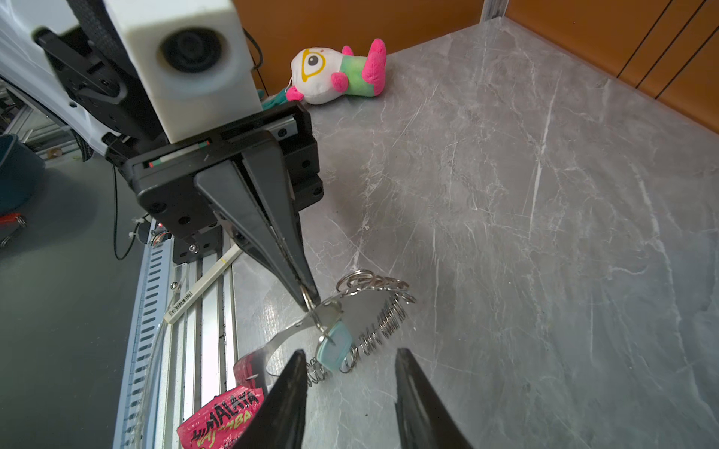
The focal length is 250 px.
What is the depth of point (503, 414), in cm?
23.3
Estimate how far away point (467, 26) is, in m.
0.671
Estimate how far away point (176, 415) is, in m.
0.269
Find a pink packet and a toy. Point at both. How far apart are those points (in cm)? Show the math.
Pink packet: at (215, 426), depth ≈ 25.2 cm
Toy: at (330, 73), depth ≈ 46.5 cm
Offset in the image plane ≈ 45.5 cm
Depth offset = 46.5 − 25.2 = 21.3 cm
Total distance = √(offset in the image plane² + depth offset²) = √(45.5² + 21.3²) = 50.2 cm
